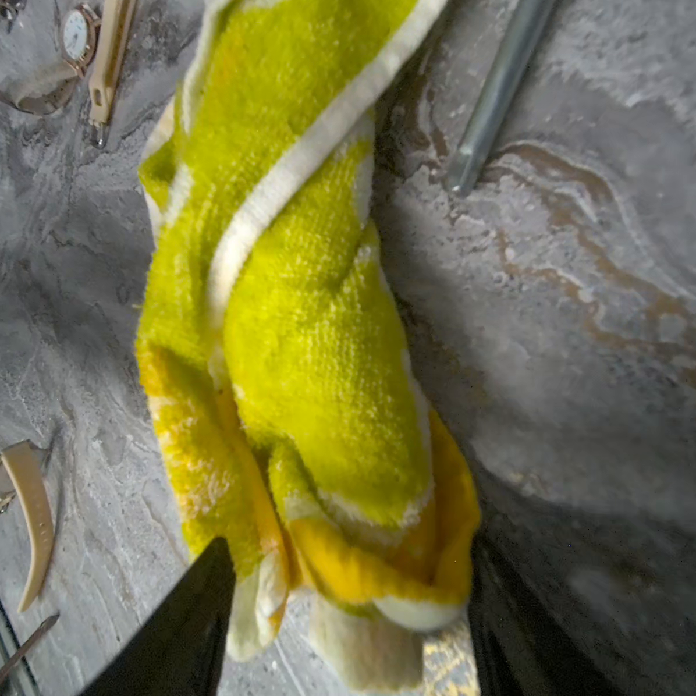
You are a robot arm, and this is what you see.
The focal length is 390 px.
Q: To get to the white-dial watch at (78, 42), which way along the depth axis does the towel at (311, 454) move, closer to the camera or farther from it?
A: farther
Q: Holding the white-dial watch at (78, 42) in place, would the gripper need a rightward shift to come in line with it? Return a boolean.
A: false
Q: The white-dial watch at (78, 42) is the target. Which way does the towel at (311, 454) have to move in the image to reach it, right or left?
A: left
Q: Which way does the towel at (311, 454) have to go in the picture to reach the white-dial watch at (78, 42)? Up or down?
A: up
